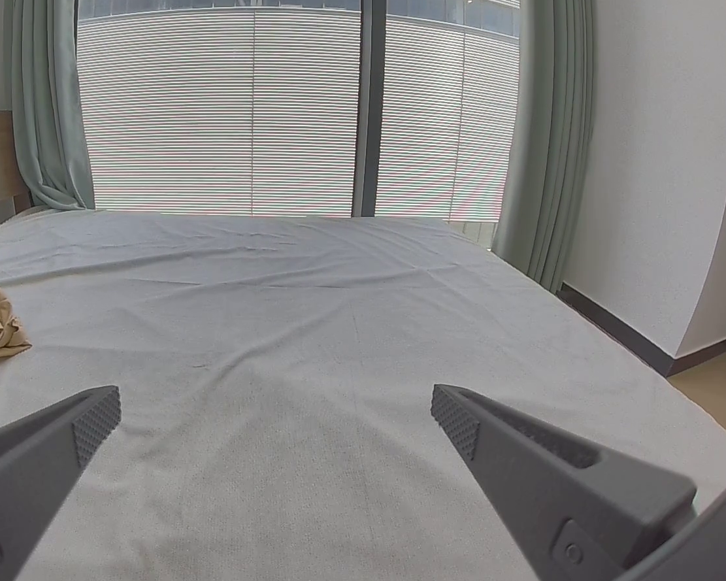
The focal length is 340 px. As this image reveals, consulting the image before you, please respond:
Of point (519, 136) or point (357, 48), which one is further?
point (519, 136)

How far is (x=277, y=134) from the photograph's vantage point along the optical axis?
1361 millimetres

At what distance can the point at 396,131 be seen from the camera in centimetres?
141.7

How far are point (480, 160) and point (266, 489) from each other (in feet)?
5.33

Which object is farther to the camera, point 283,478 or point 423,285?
point 423,285

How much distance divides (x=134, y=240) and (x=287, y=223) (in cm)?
59.1

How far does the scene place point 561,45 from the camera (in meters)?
1.28

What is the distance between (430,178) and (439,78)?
458 mm

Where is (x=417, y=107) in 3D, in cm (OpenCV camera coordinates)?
(27.8, -79.6, 139.2)

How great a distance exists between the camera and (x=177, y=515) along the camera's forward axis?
11.91 inches

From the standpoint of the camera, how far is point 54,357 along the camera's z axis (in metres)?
0.43

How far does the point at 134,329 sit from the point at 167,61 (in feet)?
4.06

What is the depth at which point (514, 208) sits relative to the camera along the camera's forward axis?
158.4 cm

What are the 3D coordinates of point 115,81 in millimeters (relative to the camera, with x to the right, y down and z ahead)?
(-1051, -893, 1020)

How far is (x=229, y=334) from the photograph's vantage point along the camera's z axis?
1.982ft

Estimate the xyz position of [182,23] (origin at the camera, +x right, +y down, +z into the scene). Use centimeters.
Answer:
(-72.3, -113.0, 100.6)

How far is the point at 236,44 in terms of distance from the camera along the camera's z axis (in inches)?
44.30

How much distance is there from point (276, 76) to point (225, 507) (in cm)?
149.8

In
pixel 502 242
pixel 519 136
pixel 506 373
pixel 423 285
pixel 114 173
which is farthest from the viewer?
pixel 502 242

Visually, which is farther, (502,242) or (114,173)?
(502,242)

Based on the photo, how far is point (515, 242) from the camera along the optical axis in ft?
5.43

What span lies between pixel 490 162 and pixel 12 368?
6.159 ft

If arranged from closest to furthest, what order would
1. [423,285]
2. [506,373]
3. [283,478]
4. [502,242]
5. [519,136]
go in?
[283,478], [506,373], [423,285], [519,136], [502,242]
